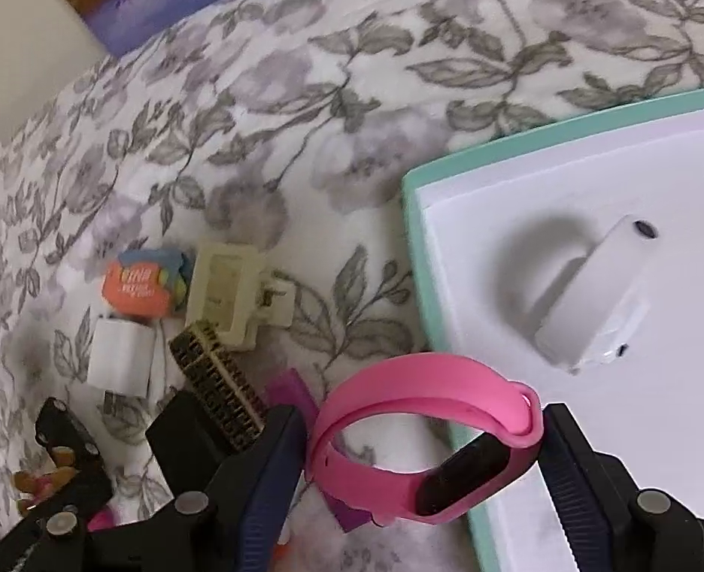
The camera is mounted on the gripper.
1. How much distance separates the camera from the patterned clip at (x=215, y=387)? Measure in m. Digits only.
0.200
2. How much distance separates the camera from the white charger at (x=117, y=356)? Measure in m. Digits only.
0.241
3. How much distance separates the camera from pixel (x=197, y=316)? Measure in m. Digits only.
0.222
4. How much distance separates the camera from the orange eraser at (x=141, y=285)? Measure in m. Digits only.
0.254
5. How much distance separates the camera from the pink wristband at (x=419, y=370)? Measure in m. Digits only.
0.101
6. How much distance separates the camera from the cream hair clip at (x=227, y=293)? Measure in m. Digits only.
0.223
